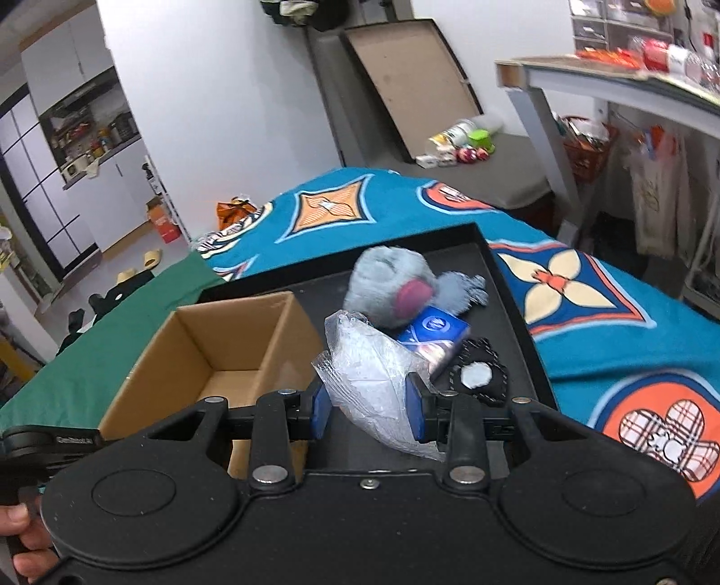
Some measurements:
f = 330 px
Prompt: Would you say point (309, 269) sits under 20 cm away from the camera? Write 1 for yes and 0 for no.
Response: 0

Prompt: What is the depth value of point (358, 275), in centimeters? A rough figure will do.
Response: Point (358, 275) appears at a camera distance of 33 cm.

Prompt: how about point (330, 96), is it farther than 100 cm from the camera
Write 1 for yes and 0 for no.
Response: 1

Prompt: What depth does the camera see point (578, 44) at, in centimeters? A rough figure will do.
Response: Point (578, 44) sits 39 cm from the camera.

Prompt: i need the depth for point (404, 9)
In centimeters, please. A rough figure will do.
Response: In this image, the depth of point (404, 9) is roughly 77 cm.

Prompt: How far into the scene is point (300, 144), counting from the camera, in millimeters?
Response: Looking through the camera, point (300, 144) is about 1528 mm away.

